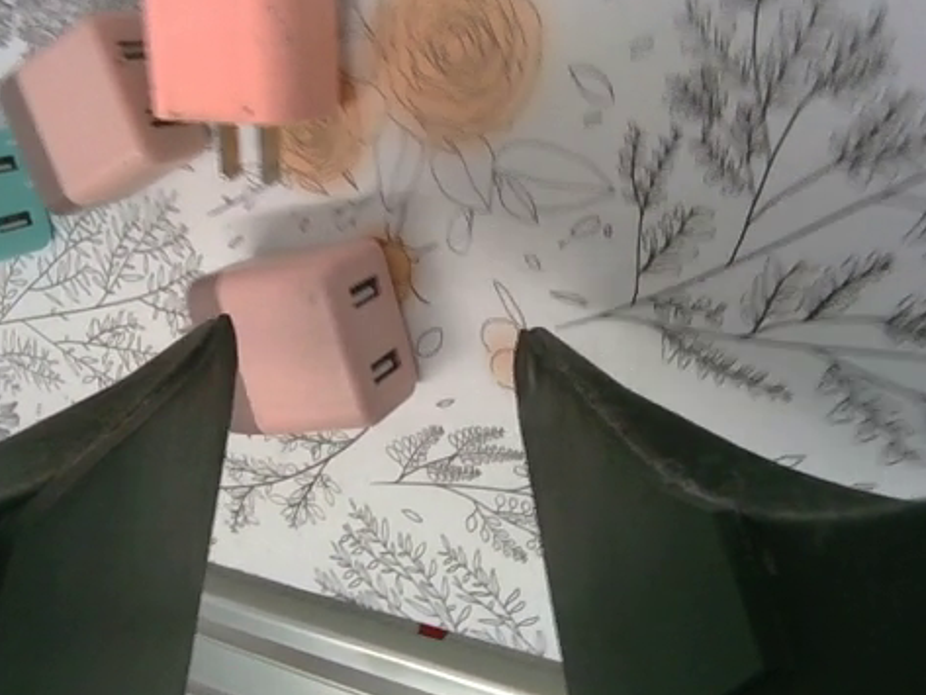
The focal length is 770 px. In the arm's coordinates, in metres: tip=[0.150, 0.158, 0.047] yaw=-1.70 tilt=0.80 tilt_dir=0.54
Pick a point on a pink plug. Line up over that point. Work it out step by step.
Pink plug: at (316, 349)
Where the gripper would land: (457, 292)
Error right in the image ~ -0.020 m
Error up in the image ~ -0.010 m
Image right, in the arm's axes = (cos(yaw), sin(yaw)) = (cos(-1.70), sin(-1.70)) = (-0.129, -0.992)
Image up, in the arm's axes = (-sin(yaw), cos(yaw)) = (0.992, -0.129)
Move = error right * image right + error up * image up = -0.020 * (-0.129, -0.992) + (-0.010) * (0.992, -0.129) = (-0.007, 0.021) m
Goal = tip + move = (0.150, 0.158) + (-0.007, 0.021) = (0.143, 0.179) m
Length of the move = sqrt((-0.007)**2 + 0.021**2) = 0.022 m
Already lined up (within 0.02 m)? 0.022 >= 0.02, so no
